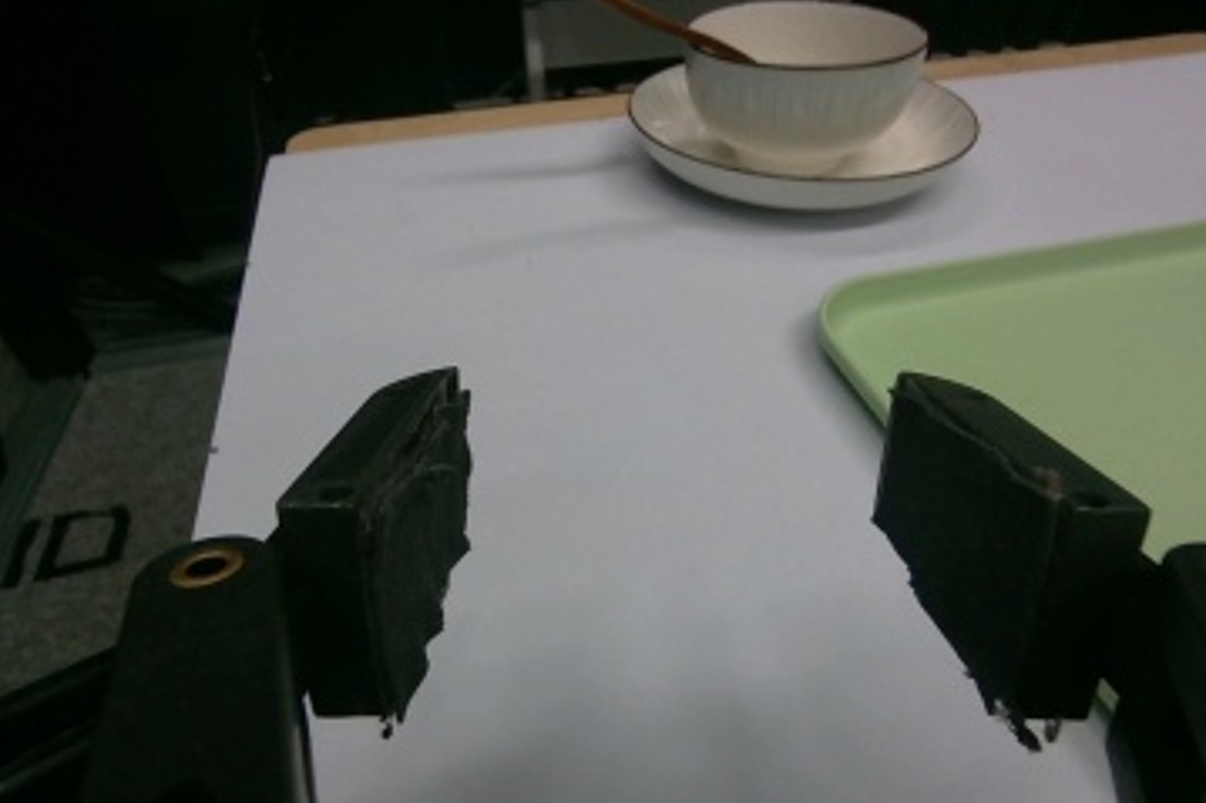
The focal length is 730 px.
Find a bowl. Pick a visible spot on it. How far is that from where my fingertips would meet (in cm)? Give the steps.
Where the fingertips would meet: pixel (670, 448), depth ~ 11.4 cm
Bowl: pixel (797, 105), depth ~ 32.5 cm
Forward = object depth - fingertip depth = 32.5 - 11.4 = 21.1 cm
Right of the fingertips ~ 7.5 cm
Down from the fingertips ~ -13.9 cm
Straight-line distance = sqrt(forward**2 + right**2 + down**2) = sqrt(21.1**2 + 7.5**2 + (-13.9)**2) = 26.4 cm
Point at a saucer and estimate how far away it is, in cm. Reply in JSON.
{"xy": [888, 179], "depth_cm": 32.6}
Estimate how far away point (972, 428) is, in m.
0.085
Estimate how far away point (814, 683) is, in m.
0.182
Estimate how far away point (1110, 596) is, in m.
0.072
